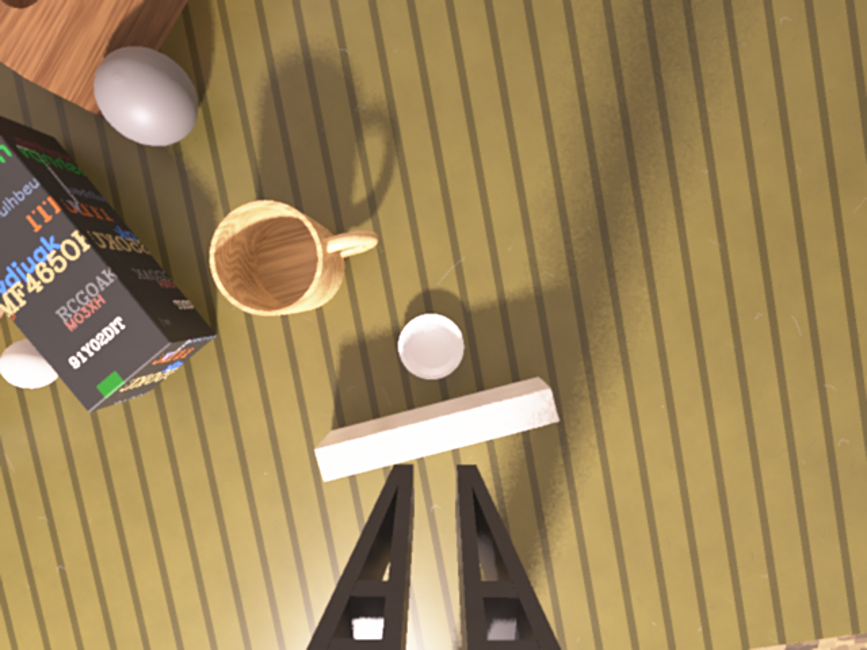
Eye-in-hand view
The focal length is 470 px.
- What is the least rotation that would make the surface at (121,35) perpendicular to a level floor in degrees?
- 0 deg
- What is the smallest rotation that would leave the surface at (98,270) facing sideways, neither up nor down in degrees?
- 89 deg
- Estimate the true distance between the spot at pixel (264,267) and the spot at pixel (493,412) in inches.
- 9 inches
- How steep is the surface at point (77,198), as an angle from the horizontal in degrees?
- 90 deg
